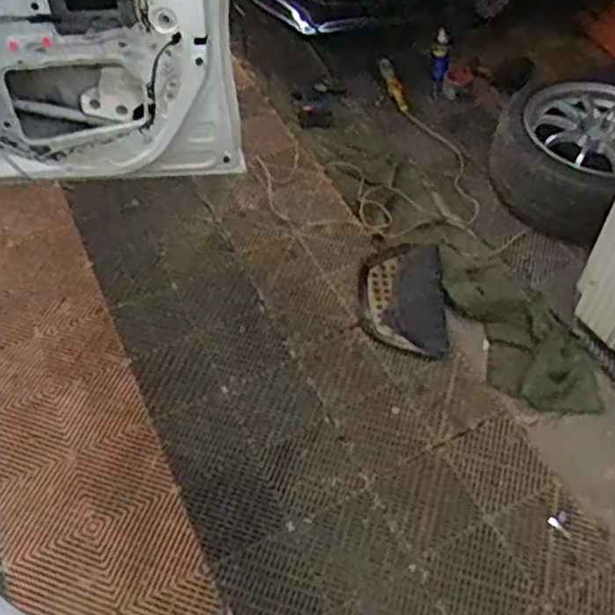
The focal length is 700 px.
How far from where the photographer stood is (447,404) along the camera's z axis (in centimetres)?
175.7

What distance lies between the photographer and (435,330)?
189.8 cm

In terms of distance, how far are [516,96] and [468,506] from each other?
1.363 metres

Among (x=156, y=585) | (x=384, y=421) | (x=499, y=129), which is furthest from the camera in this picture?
(x=499, y=129)

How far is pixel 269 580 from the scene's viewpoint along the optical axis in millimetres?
1533

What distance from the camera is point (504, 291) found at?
1896mm

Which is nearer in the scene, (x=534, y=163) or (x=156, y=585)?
(x=156, y=585)

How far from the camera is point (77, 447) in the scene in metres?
1.744

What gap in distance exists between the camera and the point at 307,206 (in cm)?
220.3

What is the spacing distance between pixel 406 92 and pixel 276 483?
1.566 m

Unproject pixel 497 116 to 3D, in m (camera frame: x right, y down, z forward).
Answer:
(0.601, -0.606, 2.190)

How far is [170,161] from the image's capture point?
1883 mm

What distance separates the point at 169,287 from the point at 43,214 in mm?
571

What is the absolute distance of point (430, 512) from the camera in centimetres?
160.4

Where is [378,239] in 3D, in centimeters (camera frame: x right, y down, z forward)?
(21.7, -20.6, 212.4)

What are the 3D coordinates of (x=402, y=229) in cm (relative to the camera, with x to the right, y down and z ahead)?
(29.1, -23.9, 213.4)

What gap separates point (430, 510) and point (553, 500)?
0.279 meters

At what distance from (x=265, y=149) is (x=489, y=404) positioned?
3.713ft

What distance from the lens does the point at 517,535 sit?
1.566 meters

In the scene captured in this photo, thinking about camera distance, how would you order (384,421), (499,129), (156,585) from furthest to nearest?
(499,129) > (384,421) > (156,585)

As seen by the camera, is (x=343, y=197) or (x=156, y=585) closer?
(x=156, y=585)

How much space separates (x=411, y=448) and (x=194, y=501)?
52.3 centimetres

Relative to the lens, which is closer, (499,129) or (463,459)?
(463,459)
